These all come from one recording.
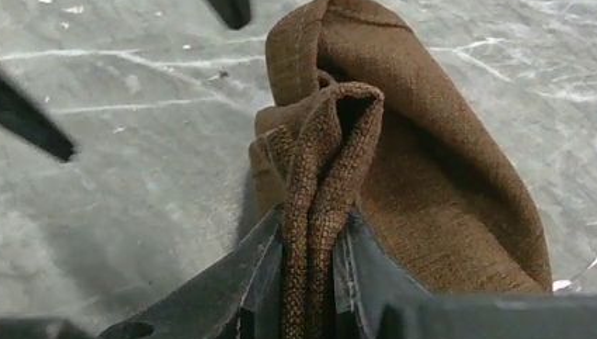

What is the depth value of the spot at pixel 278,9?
10.8 in
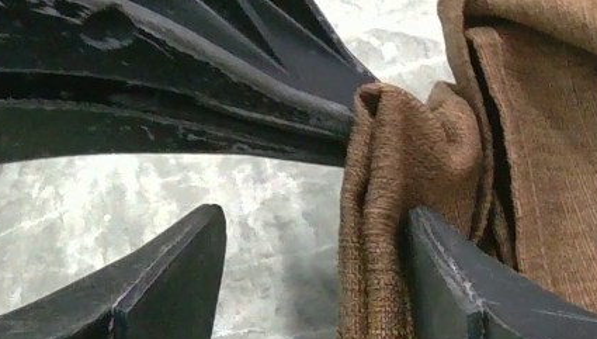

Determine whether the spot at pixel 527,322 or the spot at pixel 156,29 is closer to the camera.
the spot at pixel 527,322
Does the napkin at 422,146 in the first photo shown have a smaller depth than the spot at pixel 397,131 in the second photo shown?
no
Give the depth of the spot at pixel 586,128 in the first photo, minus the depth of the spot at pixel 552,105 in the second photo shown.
3.9 in
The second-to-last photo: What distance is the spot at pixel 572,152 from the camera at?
9.8 in
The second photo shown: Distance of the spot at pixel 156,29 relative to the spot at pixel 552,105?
4.2 in
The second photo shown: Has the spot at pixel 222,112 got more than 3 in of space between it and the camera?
yes
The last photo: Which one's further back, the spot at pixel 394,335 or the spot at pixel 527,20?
the spot at pixel 527,20
